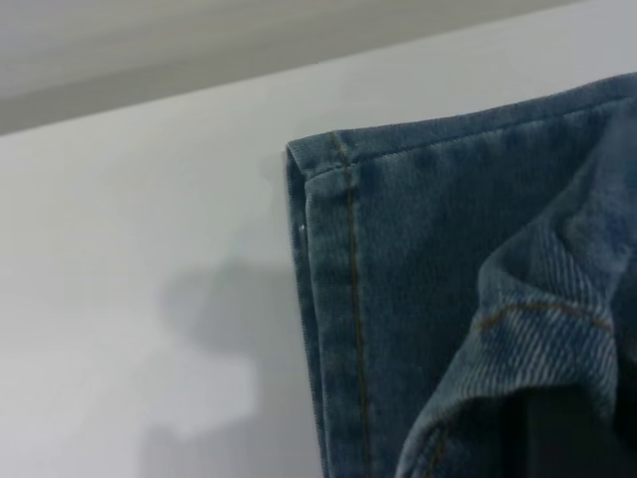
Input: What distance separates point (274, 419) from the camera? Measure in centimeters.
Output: About 21.9 centimeters.
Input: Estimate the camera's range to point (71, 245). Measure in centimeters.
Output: The camera is 22.8 centimeters from point (71, 245).
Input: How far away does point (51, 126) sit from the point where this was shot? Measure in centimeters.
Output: 23.8 centimeters from the camera.
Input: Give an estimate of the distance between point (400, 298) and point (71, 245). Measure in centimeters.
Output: Just about 12.3 centimeters.
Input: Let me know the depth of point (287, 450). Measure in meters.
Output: It's about 0.217 meters away.
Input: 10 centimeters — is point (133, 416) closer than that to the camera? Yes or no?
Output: No
